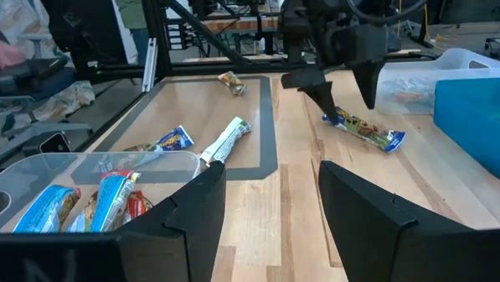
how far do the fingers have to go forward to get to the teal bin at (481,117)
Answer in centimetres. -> 22.9
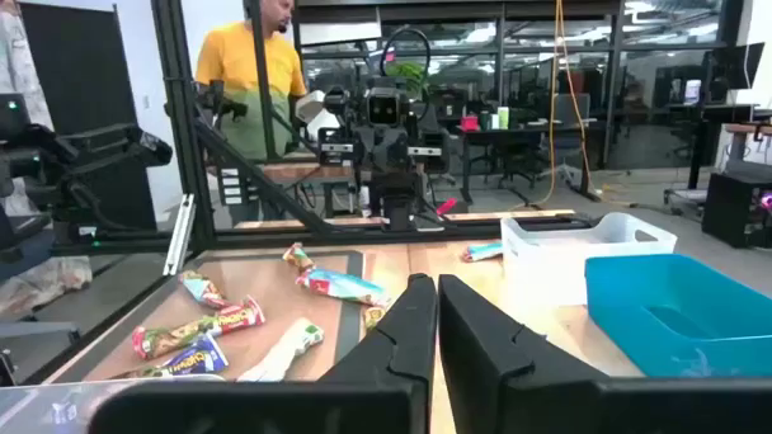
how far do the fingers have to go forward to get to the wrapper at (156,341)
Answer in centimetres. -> 26.5
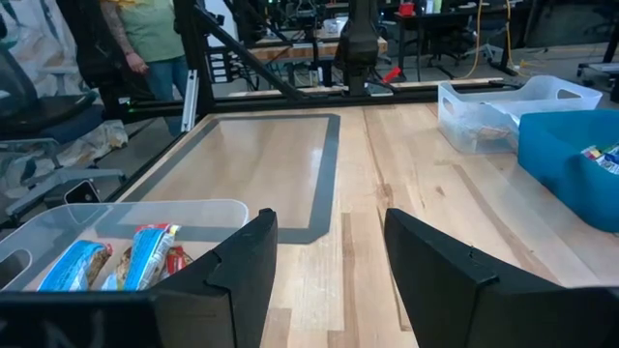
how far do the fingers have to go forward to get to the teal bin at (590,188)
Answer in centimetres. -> 20.2
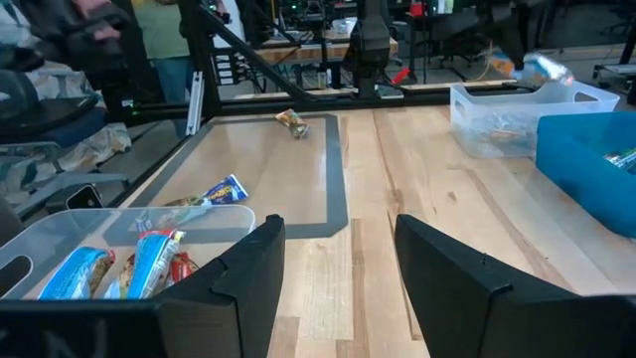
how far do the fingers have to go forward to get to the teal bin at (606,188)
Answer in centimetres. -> 20.4
